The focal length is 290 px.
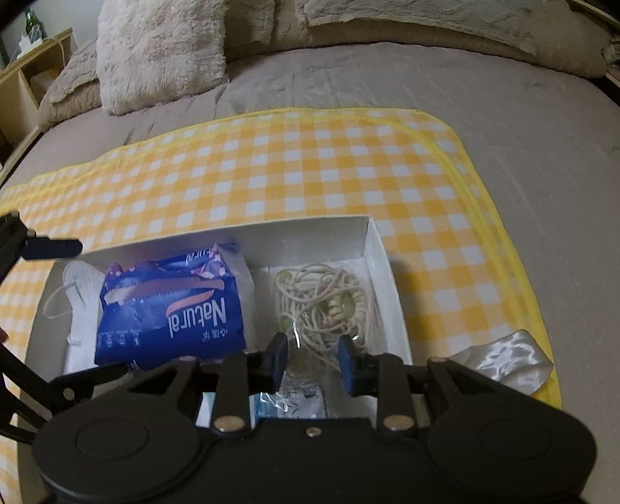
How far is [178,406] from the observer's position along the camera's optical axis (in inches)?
2.38

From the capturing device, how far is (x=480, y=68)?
450 millimetres

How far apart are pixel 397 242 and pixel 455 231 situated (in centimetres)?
5.9

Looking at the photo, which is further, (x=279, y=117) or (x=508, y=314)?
(x=279, y=117)

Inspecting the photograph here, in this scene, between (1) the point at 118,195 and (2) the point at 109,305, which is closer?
(2) the point at 109,305

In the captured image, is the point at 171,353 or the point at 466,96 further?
the point at 466,96

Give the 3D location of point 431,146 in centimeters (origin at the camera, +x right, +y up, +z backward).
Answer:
(13.7, 14.6, -30.2)

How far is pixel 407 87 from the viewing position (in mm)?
390

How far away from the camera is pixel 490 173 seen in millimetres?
277

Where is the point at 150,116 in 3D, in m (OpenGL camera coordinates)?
(-0.318, 0.292, -0.428)

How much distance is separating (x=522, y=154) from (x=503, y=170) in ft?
0.227

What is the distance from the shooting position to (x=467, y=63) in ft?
1.527

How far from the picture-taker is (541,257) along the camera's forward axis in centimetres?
21.7

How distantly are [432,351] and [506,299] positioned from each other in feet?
0.271

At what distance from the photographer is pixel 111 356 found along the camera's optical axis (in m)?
0.143

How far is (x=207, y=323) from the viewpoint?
0.150 m

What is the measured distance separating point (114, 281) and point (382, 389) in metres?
0.185
